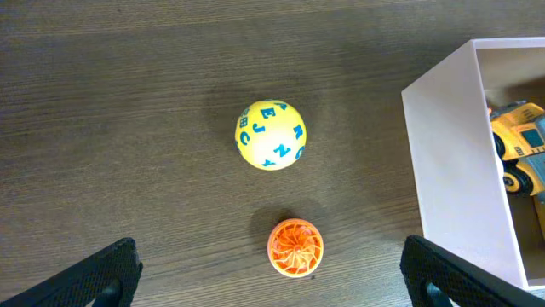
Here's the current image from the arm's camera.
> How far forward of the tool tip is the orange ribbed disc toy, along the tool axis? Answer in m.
0.120
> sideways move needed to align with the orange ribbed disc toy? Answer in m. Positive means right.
0.021
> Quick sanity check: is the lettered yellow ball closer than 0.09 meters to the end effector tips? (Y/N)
N
